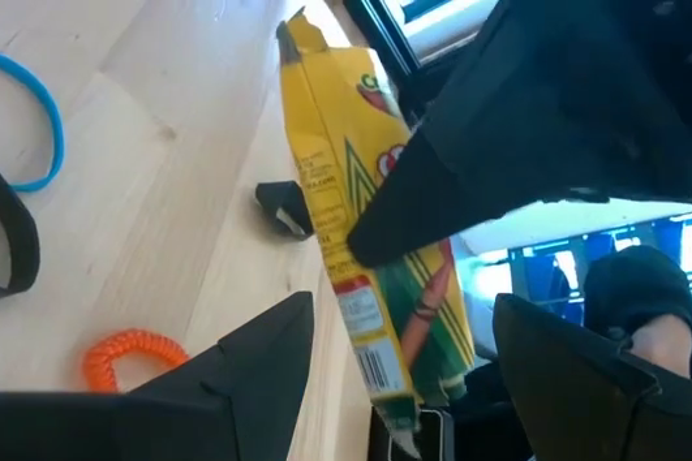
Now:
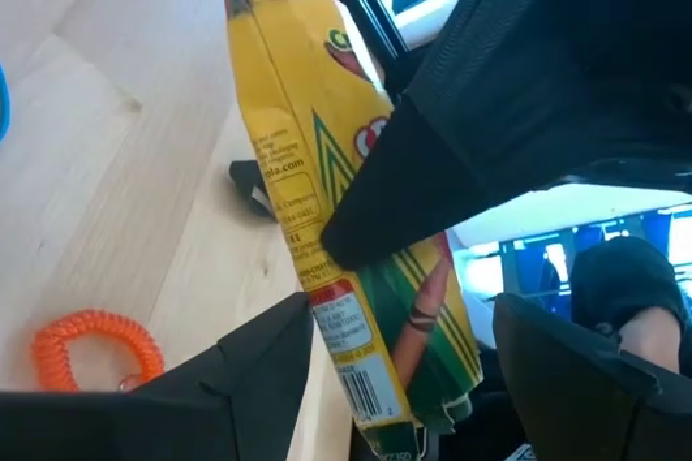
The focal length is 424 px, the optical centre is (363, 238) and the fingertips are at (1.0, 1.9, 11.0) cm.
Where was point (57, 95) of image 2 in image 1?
[103, 128]
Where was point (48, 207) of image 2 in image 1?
[96, 232]
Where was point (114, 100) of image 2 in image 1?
[152, 129]
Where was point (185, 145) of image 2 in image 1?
[215, 170]
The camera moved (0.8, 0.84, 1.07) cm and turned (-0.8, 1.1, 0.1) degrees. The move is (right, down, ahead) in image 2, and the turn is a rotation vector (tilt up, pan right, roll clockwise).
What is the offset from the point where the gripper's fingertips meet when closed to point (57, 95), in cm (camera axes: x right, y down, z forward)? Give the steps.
Match in image 1: (103, 128)
Lens distortion: small
Corrected for the turn = (103, 128) rotated by (0.8, -1.1, -0.1) degrees = (90, 121)
Parallax in x = 90 - 57 = 33 px
Pixels from centre = 90 - 363 = -273 px
Depth = (focal length * move right - pixels from centre * move ahead) / parallax = (424 * 0.8 - (-273) * 1.07) / 33 = (339.2 - (-292.11)) / 33 = 631.31 / 33 = 19.1 cm
Right of the camera: about -14.0 cm
Down from the camera: about -6.5 cm
Offset = (right, down, depth) - fingertips = (-14.0, -6.5, 19.1) - (1.0, 1.9, 11.0) = (-15.0, -8.4, 8.1) cm
Would the fingertips close on that exact spot? no
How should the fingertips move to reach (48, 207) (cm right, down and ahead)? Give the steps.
Match in image 1: (96, 232)
Lens distortion: small
Corrected for the turn = (96, 232) rotated by (0.8, -1.1, -0.1) degrees = (84, 226)
Parallax in x = 84 - 48 = 36 px
Pixels from centre = 84 - 363 = -279 px
Depth = (focal length * move right - pixels from centre * move ahead) / parallax = (424 * 0.8 - (-279) * 1.07) / 36 = (339.2 - (-298.53)) / 36 = 637.73 / 36 = 17.7 cm
Right of the camera: about -13.3 cm
Down from the camera: about -1.3 cm
Offset = (right, down, depth) - fingertips = (-13.3, -1.3, 17.7) - (1.0, 1.9, 11.0) = (-14.3, -3.2, 6.7) cm
Would the fingertips close on that exact spot? no
